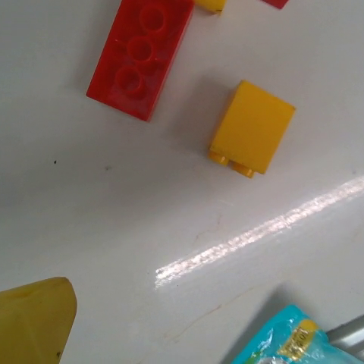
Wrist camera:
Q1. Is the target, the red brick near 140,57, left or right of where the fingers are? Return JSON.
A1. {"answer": "left"}

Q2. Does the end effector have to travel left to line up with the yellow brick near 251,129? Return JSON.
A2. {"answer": false}

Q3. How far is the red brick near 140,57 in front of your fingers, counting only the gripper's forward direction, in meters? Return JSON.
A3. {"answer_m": 0.089}

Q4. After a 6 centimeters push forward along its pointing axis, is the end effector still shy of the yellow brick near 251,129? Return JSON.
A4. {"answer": true}

